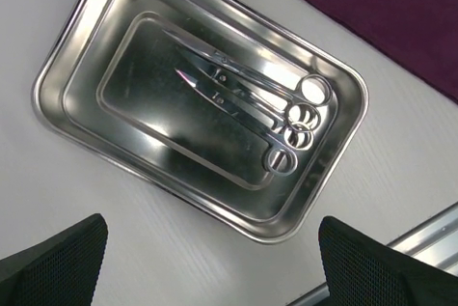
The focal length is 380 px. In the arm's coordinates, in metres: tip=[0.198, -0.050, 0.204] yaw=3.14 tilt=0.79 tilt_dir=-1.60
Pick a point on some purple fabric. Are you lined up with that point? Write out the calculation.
Purple fabric: at (434, 3)
Going straight down, the gripper lands at: (208, 181)
Offset right in the picture ~ 0.203 m
Offset up in the picture ~ 0.160 m
Picture right, in the arm's axes = (cos(yaw), sin(yaw)) = (cos(3.14), sin(3.14)) = (-1.000, 0.002)
Picture up, in the arm's axes = (-sin(yaw), cos(yaw)) = (-0.002, -1.000)
Move = offset right * picture right + offset up * picture up = 0.203 * (-1.000, 0.002) + 0.160 * (-0.002, -1.000) = (-0.203, -0.160) m
New position = tip + move = (0.198, -0.050) + (-0.203, -0.160) = (-0.005, -0.210) m
Length of the move = sqrt((-0.203)**2 + (-0.160)**2) = 0.258 m
Lined up (within 0.02 m)? 0.258 >= 0.02, so no
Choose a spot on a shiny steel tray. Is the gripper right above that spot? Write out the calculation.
Shiny steel tray: at (110, 91)
Going straight down, the gripper lands at: (208, 181)
Offset right in the picture ~ -0.086 m
Offset up in the picture ~ 0.080 m
Picture right, in the arm's axes = (cos(yaw), sin(yaw)) = (cos(3.14), sin(3.14)) = (-1.000, 0.002)
Picture up, in the arm's axes = (-sin(yaw), cos(yaw)) = (-0.002, -1.000)
Move = offset right * picture right + offset up * picture up = -0.086 * (-1.000, 0.002) + 0.080 * (-0.002, -1.000) = (0.086, -0.080) m
New position = tip + move = (0.198, -0.050) + (0.086, -0.080) = (0.284, -0.130) m
Length of the move = sqrt(0.086**2 + (-0.080)**2) = 0.117 m
Lined up (within 0.02 m)? 0.117 >= 0.02, so no
